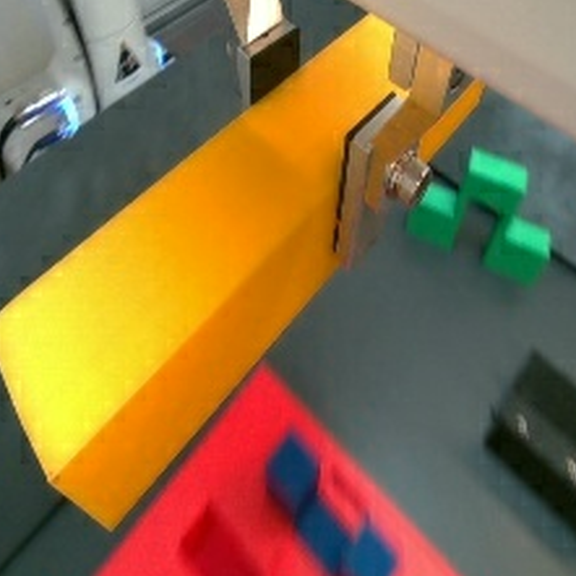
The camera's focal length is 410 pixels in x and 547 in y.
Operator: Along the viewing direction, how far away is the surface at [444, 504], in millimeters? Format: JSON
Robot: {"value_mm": 385}
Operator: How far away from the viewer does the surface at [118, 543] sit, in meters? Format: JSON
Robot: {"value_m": 0.369}
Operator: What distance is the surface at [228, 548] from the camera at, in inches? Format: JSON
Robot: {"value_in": 13.9}
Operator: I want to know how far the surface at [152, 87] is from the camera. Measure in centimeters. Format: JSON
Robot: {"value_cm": 41.2}
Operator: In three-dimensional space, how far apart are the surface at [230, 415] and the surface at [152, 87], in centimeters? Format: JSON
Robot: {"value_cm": 25.9}
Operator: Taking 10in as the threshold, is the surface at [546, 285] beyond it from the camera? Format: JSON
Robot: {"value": true}
